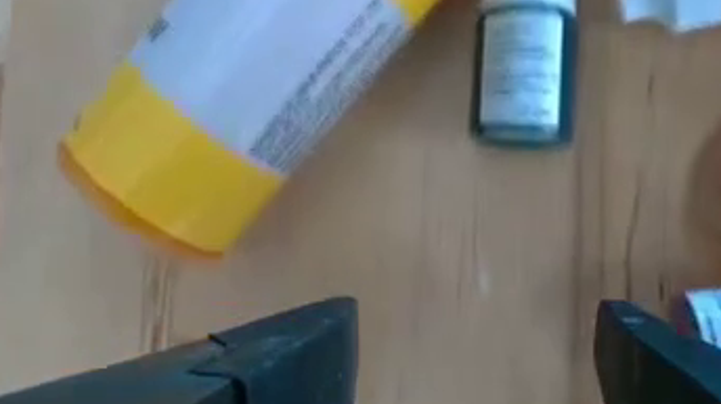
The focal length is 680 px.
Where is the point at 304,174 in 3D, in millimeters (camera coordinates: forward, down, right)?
(143, -6, -11)

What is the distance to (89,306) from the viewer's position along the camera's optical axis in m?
0.152

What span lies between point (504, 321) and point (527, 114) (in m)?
0.042

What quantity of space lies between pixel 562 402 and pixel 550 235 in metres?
0.033

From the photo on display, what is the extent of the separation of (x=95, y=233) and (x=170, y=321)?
26 millimetres

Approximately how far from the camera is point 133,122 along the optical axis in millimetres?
114

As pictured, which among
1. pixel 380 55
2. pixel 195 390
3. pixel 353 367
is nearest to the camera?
pixel 195 390

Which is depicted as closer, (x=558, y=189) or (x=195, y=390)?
(x=195, y=390)

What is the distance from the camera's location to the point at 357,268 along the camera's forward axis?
14.0 cm

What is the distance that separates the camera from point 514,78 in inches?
4.59

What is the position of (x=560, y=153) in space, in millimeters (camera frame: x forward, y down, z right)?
(132, -10, 40)

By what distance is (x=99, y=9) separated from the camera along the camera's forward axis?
6.10 inches

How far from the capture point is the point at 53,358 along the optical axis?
0.153 meters

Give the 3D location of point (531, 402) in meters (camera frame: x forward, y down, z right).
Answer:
(0.131, 0.040, 0.034)

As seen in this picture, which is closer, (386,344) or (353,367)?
(353,367)

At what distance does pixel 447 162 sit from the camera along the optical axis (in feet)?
0.448

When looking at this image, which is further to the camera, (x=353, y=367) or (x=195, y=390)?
(x=353, y=367)

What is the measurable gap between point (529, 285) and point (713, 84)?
2.08 inches

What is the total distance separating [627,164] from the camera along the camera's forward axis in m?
0.129

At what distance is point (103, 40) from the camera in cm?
15.4

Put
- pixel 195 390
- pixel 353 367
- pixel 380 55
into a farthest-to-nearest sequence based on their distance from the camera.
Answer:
pixel 380 55
pixel 353 367
pixel 195 390

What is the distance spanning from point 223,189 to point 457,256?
0.158ft
